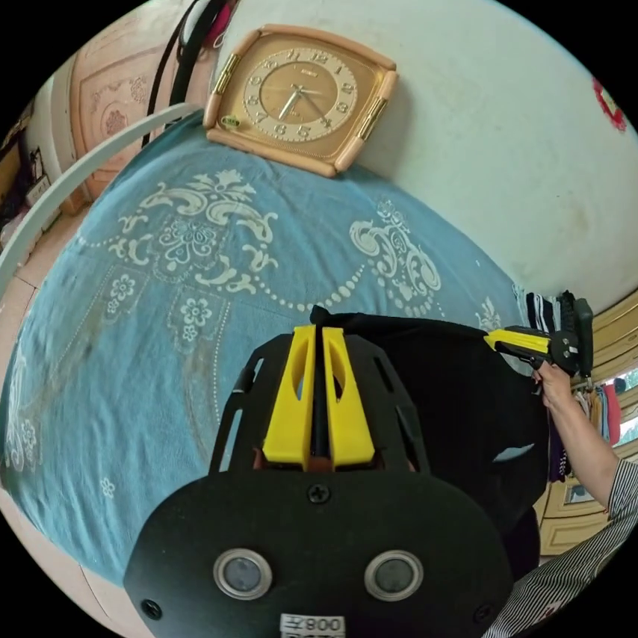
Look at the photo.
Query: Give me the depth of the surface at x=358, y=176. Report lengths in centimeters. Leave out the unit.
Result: 62
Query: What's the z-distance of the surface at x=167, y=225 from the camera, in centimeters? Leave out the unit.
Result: 32
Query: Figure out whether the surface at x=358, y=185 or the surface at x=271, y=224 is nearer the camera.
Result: surface at x=271, y=224
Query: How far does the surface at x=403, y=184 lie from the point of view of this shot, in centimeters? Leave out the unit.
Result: 70
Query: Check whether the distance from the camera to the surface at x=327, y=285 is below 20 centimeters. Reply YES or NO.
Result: NO
